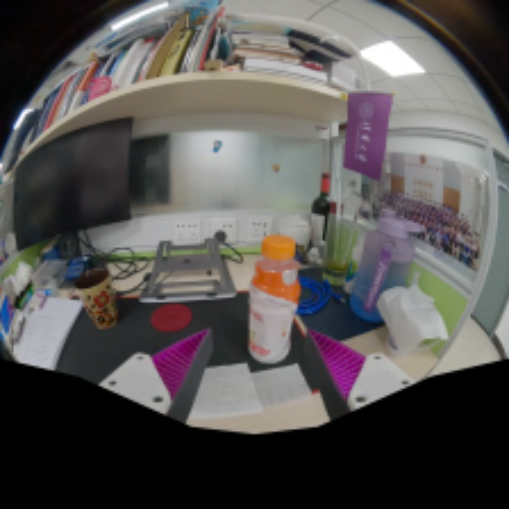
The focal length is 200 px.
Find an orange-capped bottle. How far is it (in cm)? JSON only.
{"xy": [273, 312], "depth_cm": 22.5}
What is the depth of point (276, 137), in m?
0.557
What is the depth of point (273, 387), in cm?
23.6
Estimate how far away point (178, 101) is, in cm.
35.1
